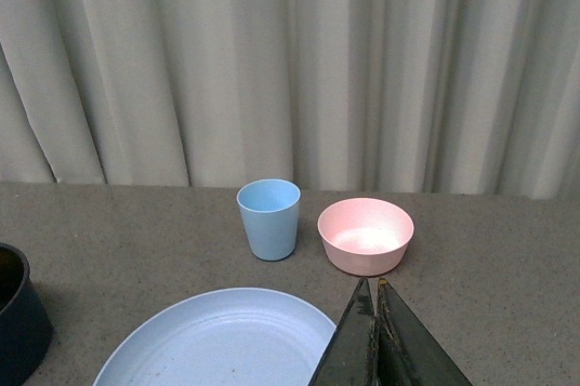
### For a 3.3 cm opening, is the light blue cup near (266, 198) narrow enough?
No

